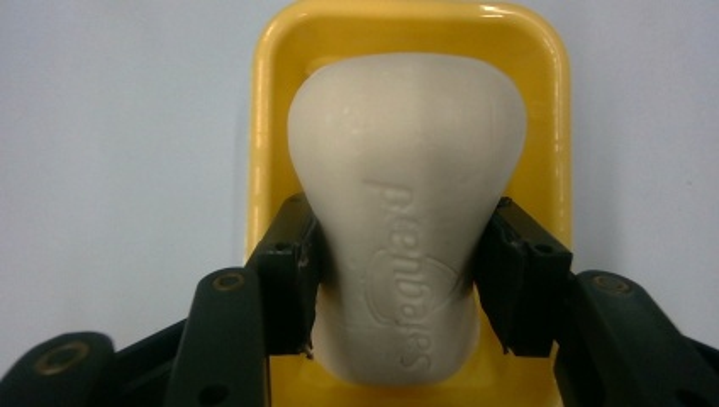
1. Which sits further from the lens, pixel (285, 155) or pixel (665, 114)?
pixel (665, 114)
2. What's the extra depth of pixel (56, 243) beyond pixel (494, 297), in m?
approx. 0.059 metres
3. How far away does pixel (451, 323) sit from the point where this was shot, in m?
approx. 0.078 metres
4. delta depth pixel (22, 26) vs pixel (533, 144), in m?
approx. 0.026 metres
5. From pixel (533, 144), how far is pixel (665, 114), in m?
approx. 0.079 metres
